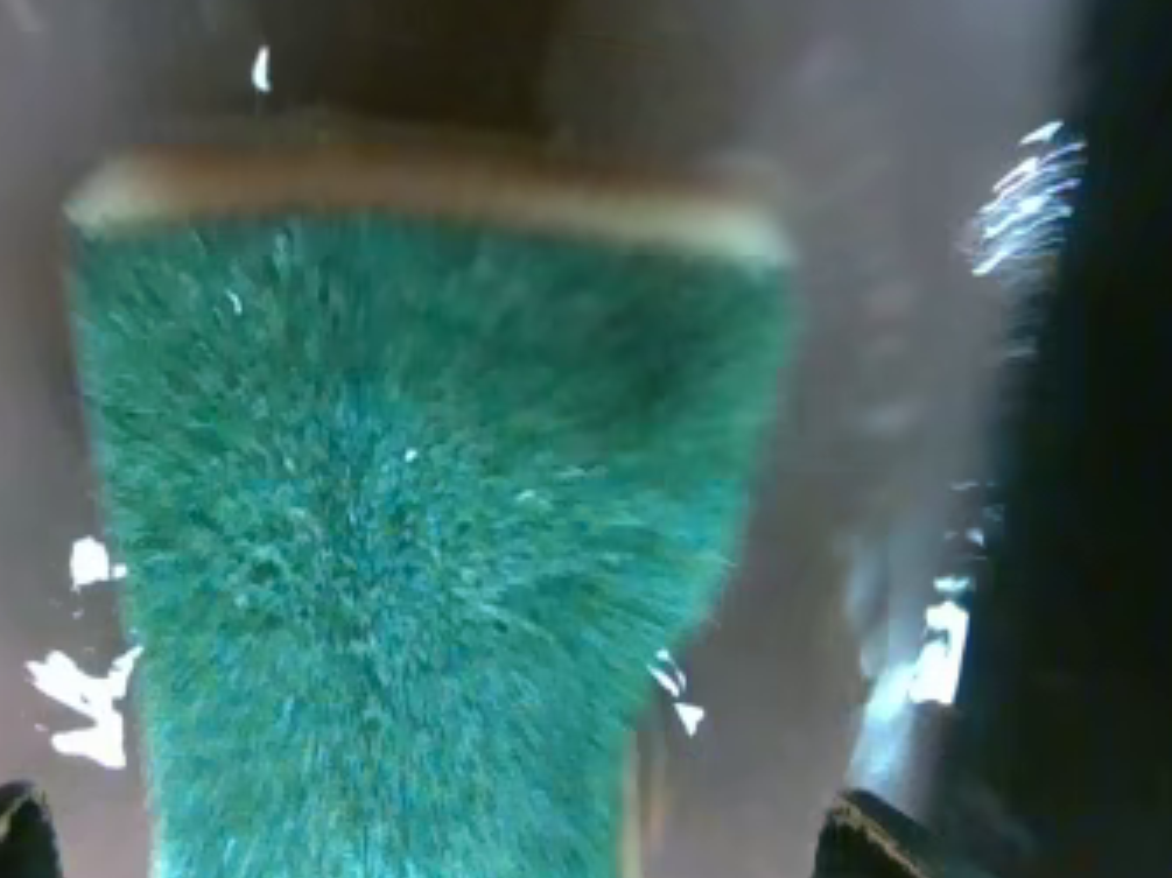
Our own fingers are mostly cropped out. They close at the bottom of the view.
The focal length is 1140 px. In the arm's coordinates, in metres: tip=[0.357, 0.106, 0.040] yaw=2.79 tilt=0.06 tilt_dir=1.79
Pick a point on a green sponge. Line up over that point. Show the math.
Green sponge: at (428, 362)
Spot straight below the gripper: (423, 651)
Error right in the picture ~ 0.000 m
Error up in the picture ~ 0.031 m
Picture right, in the arm's axes = (cos(yaw), sin(yaw)) = (cos(2.79), sin(2.79)) = (-0.939, 0.344)
Picture up, in the arm's axes = (-sin(yaw), cos(yaw)) = (-0.344, -0.939)
Move = error right * picture right + error up * picture up = 0.000 * (-0.939, 0.344) + 0.031 * (-0.344, -0.939) = (-0.011, -0.029) m
Target = tip + move = (0.357, 0.106) + (-0.011, -0.029) = (0.346, 0.077) m
Length of the move = sqrt((-0.011)**2 + (-0.029)**2) = 0.031 m
Lined up already (within 0.02 m)? 0.031 >= 0.02, so no
